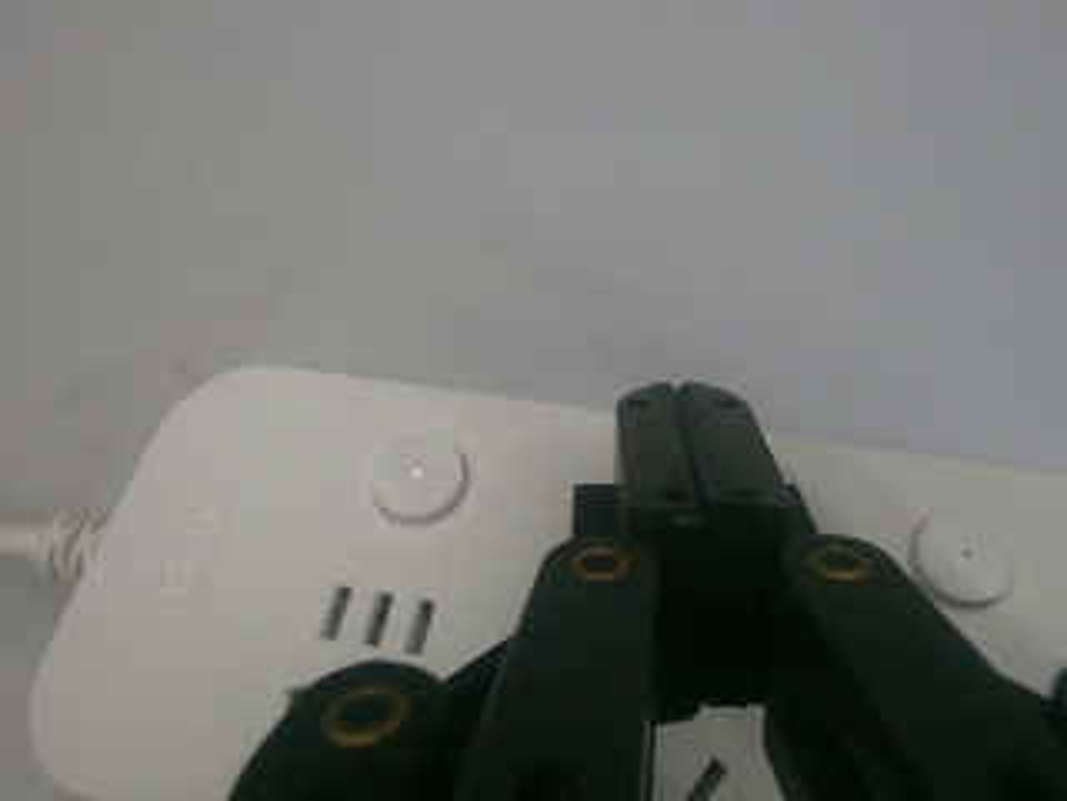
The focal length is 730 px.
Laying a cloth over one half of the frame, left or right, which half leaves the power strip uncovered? Right
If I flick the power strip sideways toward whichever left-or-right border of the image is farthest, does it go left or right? Right
